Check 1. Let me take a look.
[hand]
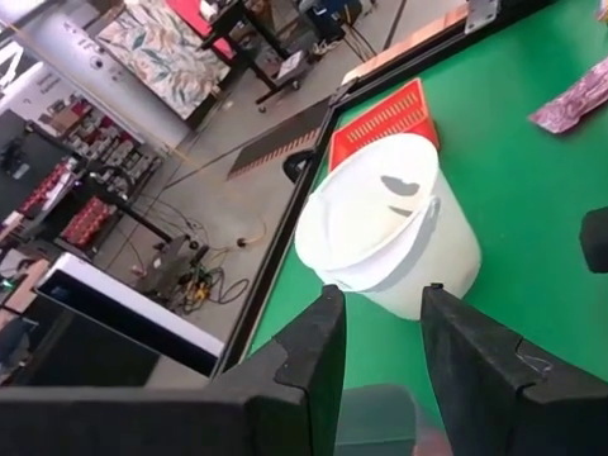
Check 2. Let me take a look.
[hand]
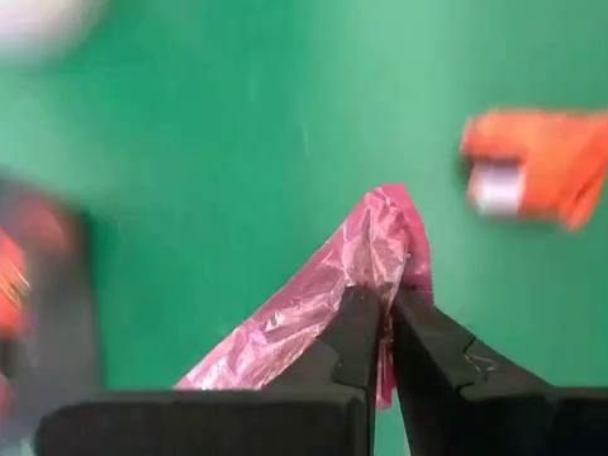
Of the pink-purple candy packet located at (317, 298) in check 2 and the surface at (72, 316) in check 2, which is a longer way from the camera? the surface at (72, 316) in check 2
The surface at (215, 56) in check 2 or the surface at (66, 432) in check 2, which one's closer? the surface at (66, 432) in check 2
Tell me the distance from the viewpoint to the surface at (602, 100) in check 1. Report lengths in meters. around 0.368 metres
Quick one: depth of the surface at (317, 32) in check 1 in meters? around 4.504 metres
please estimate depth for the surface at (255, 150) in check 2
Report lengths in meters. around 0.229 metres
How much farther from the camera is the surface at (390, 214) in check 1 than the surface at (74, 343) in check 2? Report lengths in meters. 0.202 metres
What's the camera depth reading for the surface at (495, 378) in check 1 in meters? around 0.061 metres
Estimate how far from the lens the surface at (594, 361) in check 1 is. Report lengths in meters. around 0.247 metres
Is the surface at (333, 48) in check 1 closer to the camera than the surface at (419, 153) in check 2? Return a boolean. false
